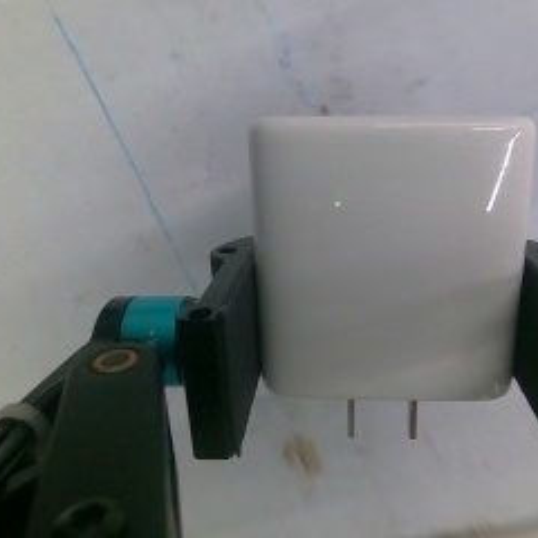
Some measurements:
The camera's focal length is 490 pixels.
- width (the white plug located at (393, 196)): 0.049 meters
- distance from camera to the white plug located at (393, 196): 0.084 meters
